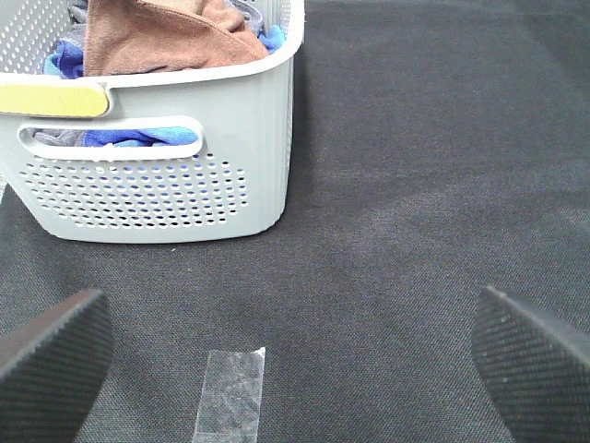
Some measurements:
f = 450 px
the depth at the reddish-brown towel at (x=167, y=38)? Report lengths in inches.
18.6 in.
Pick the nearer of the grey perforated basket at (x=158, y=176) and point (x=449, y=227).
The grey perforated basket at (x=158, y=176).
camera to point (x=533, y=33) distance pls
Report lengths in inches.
25.7 in.
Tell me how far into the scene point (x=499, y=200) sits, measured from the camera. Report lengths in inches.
17.8 in.
